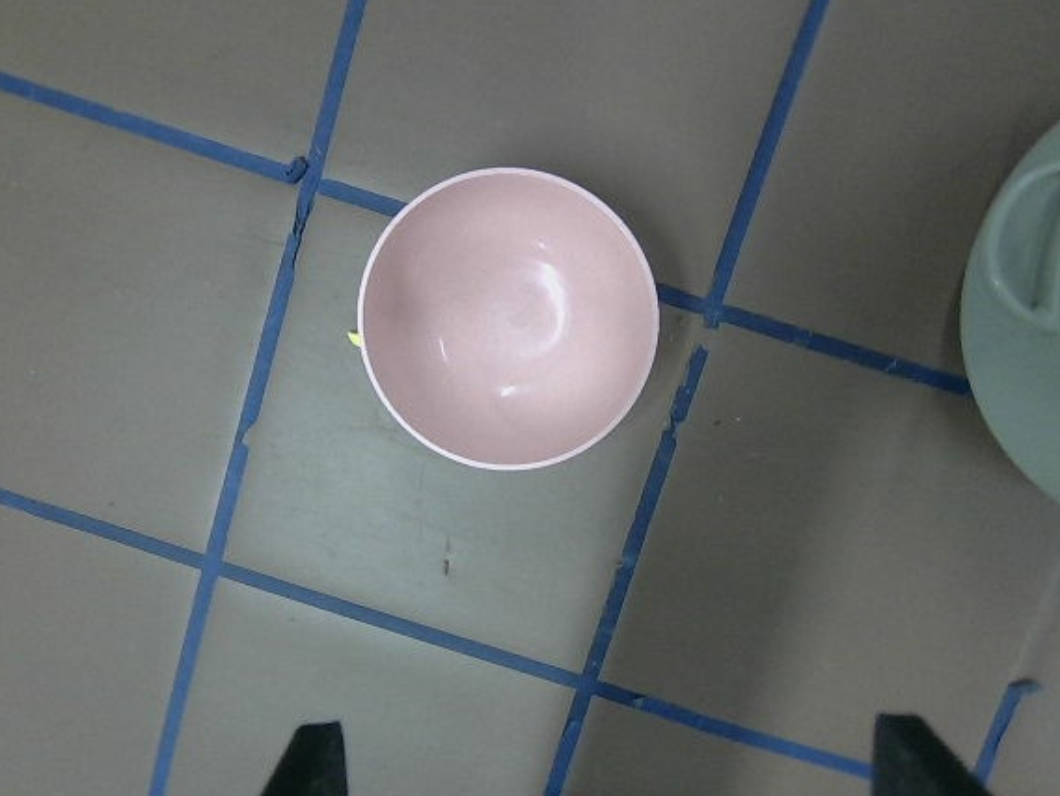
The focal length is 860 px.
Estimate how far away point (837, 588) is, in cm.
51.8
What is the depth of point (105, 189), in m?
0.513
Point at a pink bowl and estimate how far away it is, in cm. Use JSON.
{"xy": [507, 310], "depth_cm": 49.9}
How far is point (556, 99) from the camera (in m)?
0.485
